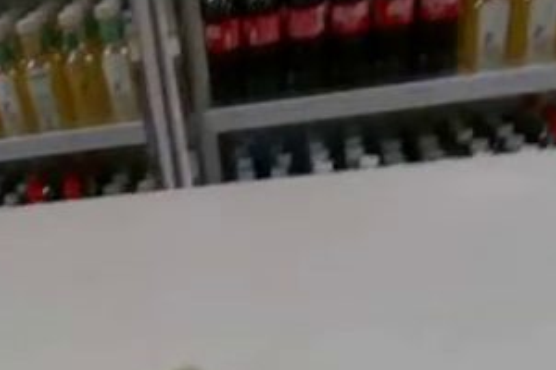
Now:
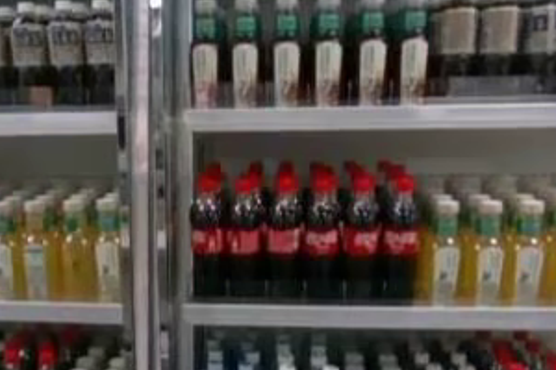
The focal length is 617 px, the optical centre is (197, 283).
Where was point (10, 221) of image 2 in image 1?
[4, 47]
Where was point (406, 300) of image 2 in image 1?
[448, 71]
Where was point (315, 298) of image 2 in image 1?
[347, 84]
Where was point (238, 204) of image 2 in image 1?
out of view
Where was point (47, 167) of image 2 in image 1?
out of view
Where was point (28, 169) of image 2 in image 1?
out of view
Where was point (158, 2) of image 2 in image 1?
out of view
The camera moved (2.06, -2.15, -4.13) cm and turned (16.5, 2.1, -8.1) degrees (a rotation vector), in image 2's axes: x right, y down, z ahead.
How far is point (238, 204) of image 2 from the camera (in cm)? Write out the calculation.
Same point in image 1: out of view, so can't triangulate
Depth ≈ 112.9 cm
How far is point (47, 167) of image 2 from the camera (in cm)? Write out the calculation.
Same point in image 1: out of view, so can't triangulate
Depth ≈ 146.0 cm
